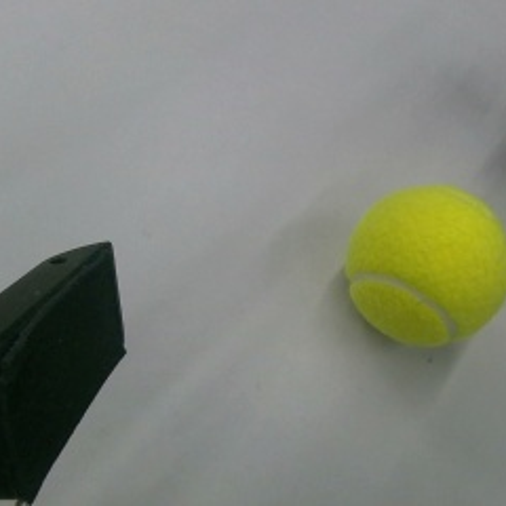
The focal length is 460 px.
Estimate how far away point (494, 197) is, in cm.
26.9
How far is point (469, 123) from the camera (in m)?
0.293
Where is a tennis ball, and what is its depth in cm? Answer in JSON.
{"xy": [429, 268], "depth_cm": 15.9}
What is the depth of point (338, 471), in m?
0.176
